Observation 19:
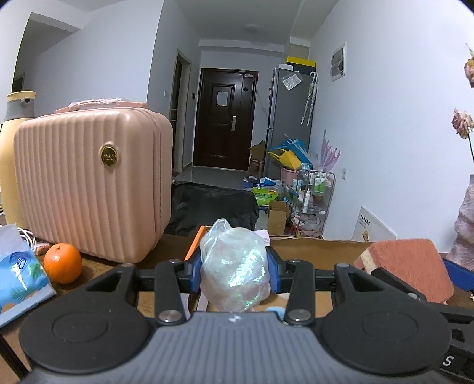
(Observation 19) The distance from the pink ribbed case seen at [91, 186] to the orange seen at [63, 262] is one hundred seventeen millimetres.
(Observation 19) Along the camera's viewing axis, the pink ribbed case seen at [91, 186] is two hundred fifty-five millimetres out.
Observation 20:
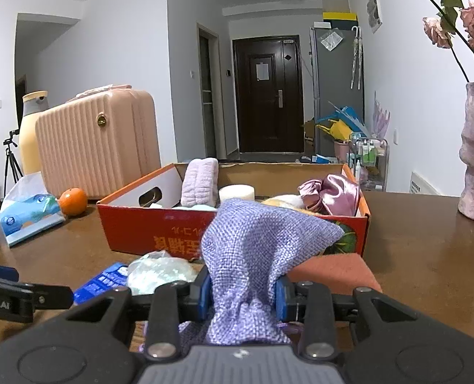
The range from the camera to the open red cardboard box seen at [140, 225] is three hundred eight millimetres.
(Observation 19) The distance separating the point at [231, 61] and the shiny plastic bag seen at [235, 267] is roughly four thousand seven hundred six millimetres.
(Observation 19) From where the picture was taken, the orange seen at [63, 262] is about two hundred twenty-five millimetres away.
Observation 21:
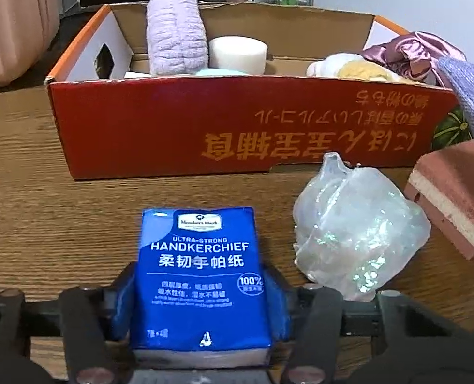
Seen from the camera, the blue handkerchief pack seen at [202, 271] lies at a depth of one hundred thirty-eight millimetres.
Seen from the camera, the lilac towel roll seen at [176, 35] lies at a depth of three hundred eight millimetres.
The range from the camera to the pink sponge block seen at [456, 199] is one hundred ninety millimetres.
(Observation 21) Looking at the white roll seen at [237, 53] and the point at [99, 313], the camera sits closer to the point at [99, 313].
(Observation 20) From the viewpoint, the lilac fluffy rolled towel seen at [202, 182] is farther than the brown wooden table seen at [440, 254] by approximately one hundred seventy-seven millimetres.
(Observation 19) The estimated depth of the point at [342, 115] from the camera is one thousand six hundred sixty-seven millimetres.
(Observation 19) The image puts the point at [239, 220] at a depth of one thousand eighty-four millimetres.
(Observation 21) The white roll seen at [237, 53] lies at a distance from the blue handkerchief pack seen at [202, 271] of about two hundred sixty-two millimetres.
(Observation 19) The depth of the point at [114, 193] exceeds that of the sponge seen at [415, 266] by one hundred twenty-nine millimetres.
